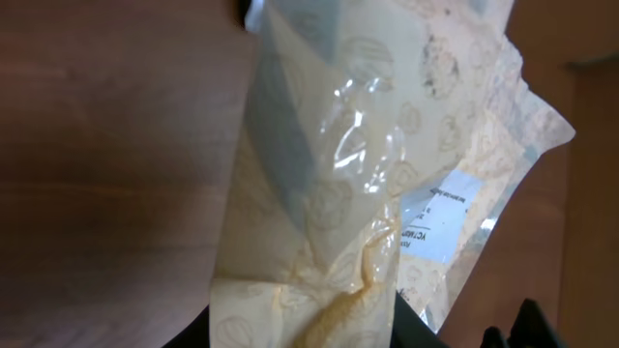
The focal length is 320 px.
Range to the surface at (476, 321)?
Around 70.4cm.
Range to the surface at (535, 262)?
Around 82.3cm.
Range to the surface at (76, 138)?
Around 33.8cm.
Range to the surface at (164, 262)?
Around 38.6cm.
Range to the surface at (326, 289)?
Around 6.3cm.
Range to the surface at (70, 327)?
Around 34.2cm.
